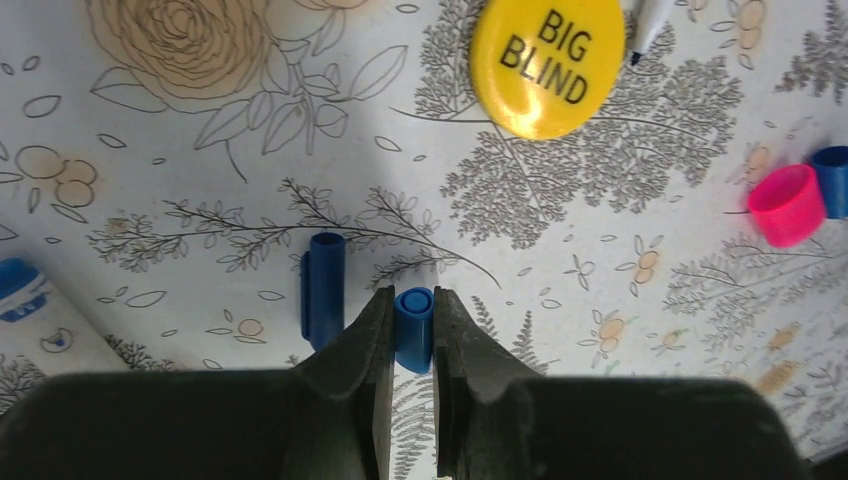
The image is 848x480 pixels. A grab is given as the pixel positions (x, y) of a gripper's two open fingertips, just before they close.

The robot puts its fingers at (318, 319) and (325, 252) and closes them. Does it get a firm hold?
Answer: No

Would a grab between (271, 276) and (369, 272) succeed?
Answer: Yes

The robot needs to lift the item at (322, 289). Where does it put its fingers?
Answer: [[312, 352], [332, 211]]

